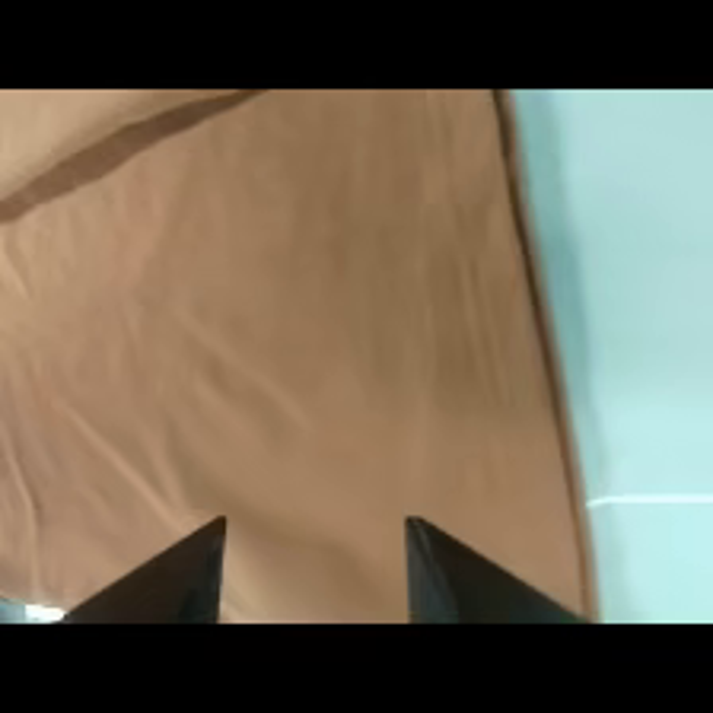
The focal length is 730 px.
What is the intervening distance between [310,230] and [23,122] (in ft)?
0.530

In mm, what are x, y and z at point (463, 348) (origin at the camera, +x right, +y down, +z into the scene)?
(45, -14, 213)

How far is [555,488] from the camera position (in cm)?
20.7

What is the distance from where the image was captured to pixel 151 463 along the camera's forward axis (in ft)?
1.084

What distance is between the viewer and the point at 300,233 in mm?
241

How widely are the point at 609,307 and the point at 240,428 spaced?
149 millimetres

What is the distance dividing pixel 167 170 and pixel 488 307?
138 millimetres

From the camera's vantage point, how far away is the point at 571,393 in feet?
0.644

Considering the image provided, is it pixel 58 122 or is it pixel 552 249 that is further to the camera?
pixel 58 122

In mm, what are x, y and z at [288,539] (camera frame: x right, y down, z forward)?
(-8, 56, 286)

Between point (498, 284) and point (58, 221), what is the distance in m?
0.210

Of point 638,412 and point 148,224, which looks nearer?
point 638,412

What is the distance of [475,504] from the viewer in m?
0.225

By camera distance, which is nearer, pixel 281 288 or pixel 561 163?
pixel 561 163

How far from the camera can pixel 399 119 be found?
0.678 feet

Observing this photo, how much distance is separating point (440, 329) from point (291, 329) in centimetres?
5.9

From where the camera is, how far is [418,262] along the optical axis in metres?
0.215

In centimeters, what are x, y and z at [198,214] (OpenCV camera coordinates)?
(-4.1, -6.7, 26.9)

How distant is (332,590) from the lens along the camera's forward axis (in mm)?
277

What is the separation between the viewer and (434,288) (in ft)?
0.703

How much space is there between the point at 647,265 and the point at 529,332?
34 millimetres
